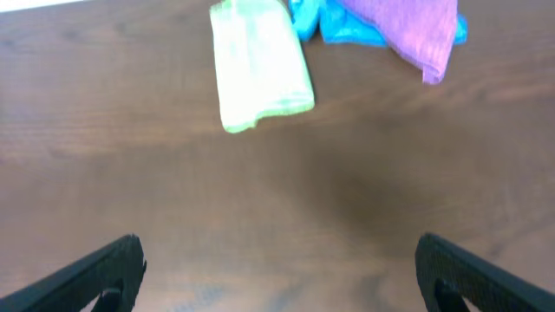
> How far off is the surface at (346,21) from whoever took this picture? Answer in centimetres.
39.8
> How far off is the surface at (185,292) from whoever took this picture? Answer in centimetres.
28.3
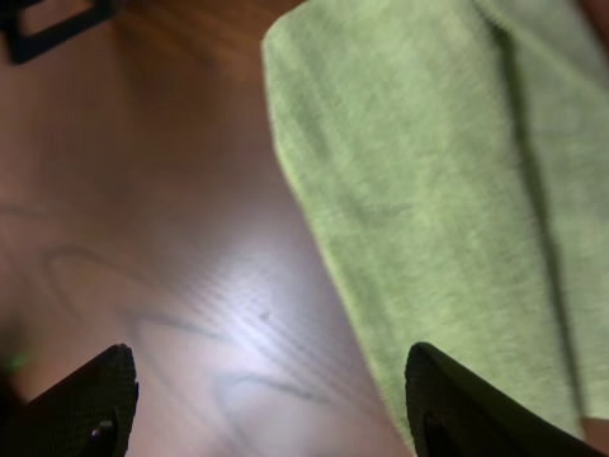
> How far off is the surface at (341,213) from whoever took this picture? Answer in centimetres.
28.2
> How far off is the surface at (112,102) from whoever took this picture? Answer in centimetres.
33.3
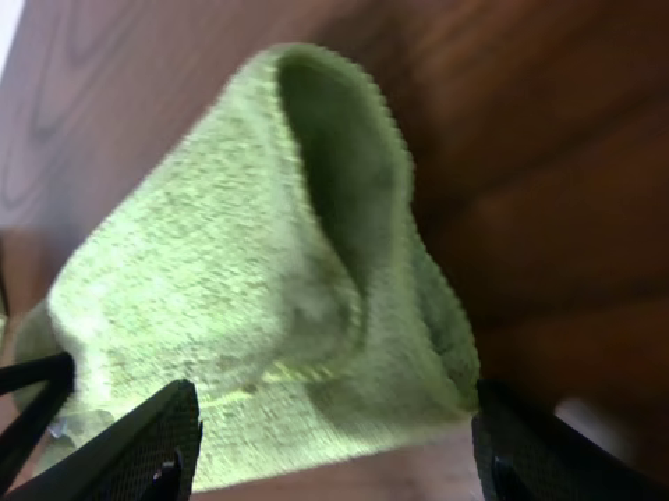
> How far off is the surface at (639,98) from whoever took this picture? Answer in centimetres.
7.5
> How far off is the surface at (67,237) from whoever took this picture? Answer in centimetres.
27.8
